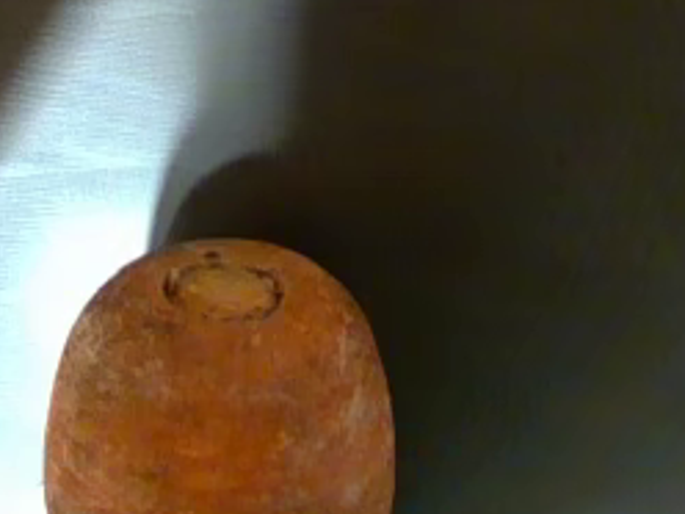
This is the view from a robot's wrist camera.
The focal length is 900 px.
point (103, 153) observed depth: 7.7 cm
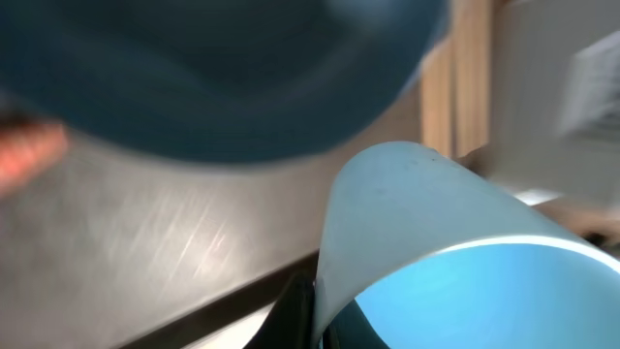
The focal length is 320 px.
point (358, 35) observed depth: 15.5 cm
